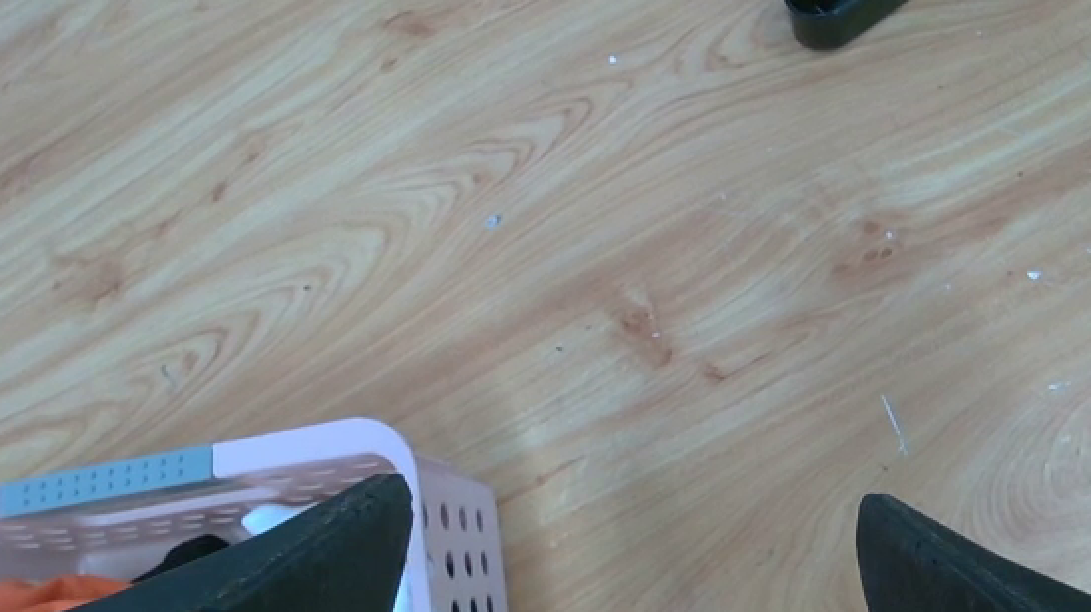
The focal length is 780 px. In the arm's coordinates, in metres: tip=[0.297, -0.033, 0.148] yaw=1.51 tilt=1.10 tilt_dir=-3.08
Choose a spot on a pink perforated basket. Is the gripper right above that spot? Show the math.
Pink perforated basket: pixel (108, 519)
Going straight down, the gripper lands at: (721, 537)
Gap right in the picture ~ -0.202 m
Gap up in the picture ~ 0.000 m
Picture right, in the arm's axes = (cos(yaw), sin(yaw)) = (cos(1.51), sin(1.51)) = (0.061, 0.998)
Picture up, in the arm's axes = (-sin(yaw), cos(yaw)) = (-0.998, 0.061)
Move = gap right * picture right + gap up * picture up = -0.202 * (0.061, 0.998) + 0.000 * (-0.998, 0.061) = (-0.012, -0.202) m
New position = tip + move = (0.297, -0.033) + (-0.012, -0.202) = (0.285, -0.235) m
Length of the move = sqrt((-0.012)**2 + (-0.202)**2) = 0.202 m
Lined up (within 0.02 m)? 0.202 >= 0.02, so no
